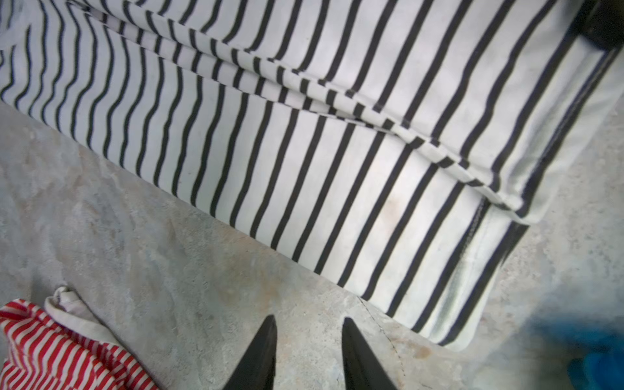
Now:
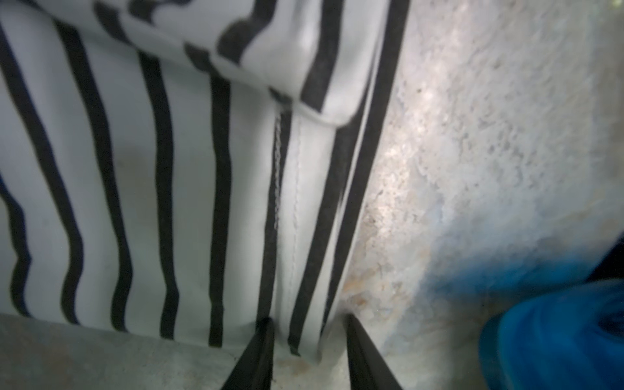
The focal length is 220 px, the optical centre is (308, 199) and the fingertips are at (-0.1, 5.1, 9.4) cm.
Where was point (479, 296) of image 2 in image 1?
[567, 343]
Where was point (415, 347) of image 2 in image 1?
[510, 366]
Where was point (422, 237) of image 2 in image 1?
[535, 289]
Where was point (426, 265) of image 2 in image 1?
[533, 308]
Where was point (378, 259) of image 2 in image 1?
[502, 294]
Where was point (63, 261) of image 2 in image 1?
[325, 238]
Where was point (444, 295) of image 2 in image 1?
[541, 333]
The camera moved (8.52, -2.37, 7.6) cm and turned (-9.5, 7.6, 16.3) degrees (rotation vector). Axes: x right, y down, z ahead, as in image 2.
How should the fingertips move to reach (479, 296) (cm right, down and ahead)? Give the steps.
Same point in image 1: (567, 343)
Lens distortion: small, but non-square pixels can throw off triangulation
Depth ≈ 8.8 cm
Right of the camera ≈ 6.9 cm
Down from the camera ≈ 3.7 cm
Offset = (right, down, depth) - fingertips = (6.9, 3.7, 8.8) - (-0.1, 5.1, 9.4) = (7.0, -1.4, -0.6) cm
Would closing now pinch that exact spot? no
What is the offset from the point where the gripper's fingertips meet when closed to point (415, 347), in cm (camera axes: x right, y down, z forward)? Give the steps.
Same point in image 1: (510, 366)
Lens distortion: small
Without the rotation = (510, 366) rotated by (9.5, -7.6, -16.3) degrees = (475, 255)
Disparity in y = 255 - 347 = -92 px
Pixels from centre = 255 - 199 = 56 px
Depth = (focal length × move down - pixels from centre × move ahead) / disparity = (220 × (-2.37) - 56 × 7.6) / (-92) = (-521.4 - 425.6) / (-92) = -947 / (-92) = 10.3 cm
Right of the camera ≈ 5.0 cm
Down from the camera ≈ 6.5 cm
Offset = (right, down, depth) - fingertips = (5.0, 6.5, 10.3) - (-0.1, 5.1, 9.4) = (5.1, 1.4, 0.9) cm
Would closing now pinch that exact spot? no
